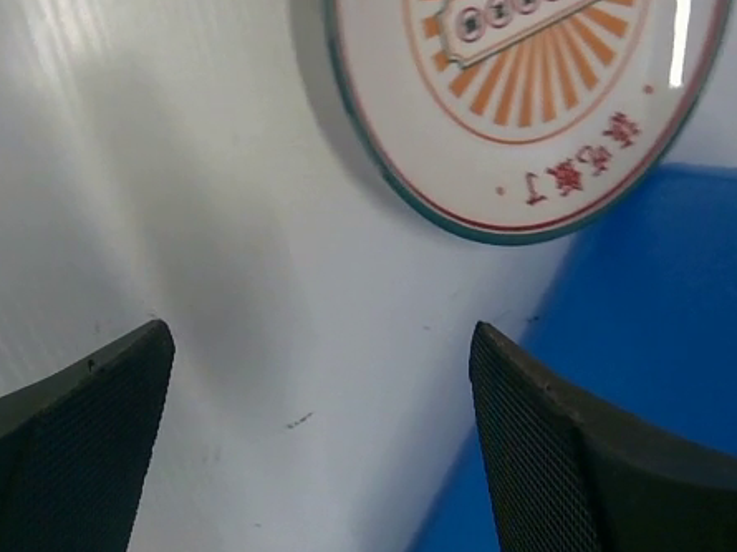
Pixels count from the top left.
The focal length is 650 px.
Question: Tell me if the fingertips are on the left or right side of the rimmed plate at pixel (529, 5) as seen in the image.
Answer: left

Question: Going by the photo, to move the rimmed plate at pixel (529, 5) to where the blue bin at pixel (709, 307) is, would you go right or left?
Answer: right

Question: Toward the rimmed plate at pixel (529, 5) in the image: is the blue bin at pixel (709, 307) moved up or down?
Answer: up

